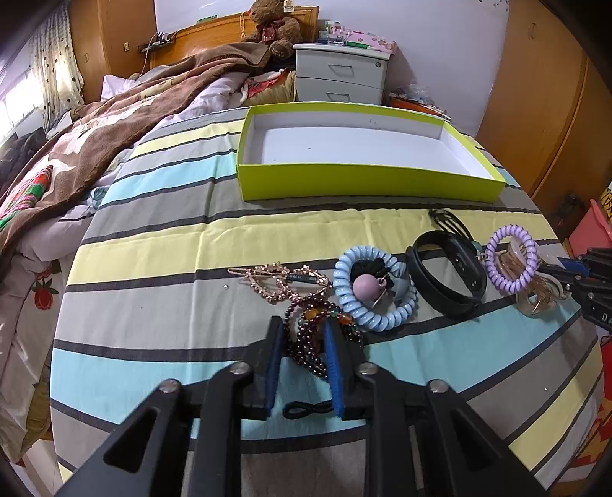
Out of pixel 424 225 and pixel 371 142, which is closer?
pixel 424 225

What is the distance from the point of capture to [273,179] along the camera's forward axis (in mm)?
165

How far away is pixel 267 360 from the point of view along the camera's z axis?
0.08 m

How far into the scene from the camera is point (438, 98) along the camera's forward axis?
945mm

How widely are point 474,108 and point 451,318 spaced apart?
1520 mm

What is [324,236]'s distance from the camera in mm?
162

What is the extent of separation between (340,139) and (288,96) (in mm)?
848

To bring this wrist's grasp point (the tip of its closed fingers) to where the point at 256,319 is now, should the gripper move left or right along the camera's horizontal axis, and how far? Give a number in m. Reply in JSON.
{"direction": "left", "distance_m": 0.026}

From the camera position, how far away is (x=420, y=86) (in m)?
0.91

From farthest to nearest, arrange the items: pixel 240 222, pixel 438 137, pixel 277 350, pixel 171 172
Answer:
pixel 438 137 > pixel 171 172 > pixel 240 222 > pixel 277 350

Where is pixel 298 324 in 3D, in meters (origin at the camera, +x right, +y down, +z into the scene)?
(-0.002, 0.033, 0.121)

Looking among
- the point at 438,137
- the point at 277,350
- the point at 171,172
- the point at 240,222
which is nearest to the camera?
the point at 277,350

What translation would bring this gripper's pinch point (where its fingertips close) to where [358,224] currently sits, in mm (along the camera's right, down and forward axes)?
(42, -63, 39)

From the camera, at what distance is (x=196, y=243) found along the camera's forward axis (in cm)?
15.7

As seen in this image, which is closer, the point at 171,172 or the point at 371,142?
the point at 171,172

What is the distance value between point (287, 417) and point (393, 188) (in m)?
0.18

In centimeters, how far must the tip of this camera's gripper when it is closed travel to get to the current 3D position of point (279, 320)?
2.1

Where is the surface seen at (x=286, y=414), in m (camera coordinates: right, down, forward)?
(-0.008, 0.075, 0.099)

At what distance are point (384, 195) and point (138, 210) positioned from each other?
0.743ft

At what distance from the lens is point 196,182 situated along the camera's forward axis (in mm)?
197

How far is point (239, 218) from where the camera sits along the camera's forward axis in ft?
0.56

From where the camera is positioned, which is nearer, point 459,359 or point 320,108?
point 459,359

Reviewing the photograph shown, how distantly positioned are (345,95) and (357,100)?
0.182 ft

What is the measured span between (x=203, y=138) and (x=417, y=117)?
0.29m

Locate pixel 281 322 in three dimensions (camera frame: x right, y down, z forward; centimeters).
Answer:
(-1.1, 3.0, 11.4)

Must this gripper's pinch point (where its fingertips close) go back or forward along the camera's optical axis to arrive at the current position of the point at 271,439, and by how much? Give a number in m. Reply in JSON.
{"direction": "back", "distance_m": 0.039}

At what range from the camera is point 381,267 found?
13.3 centimetres
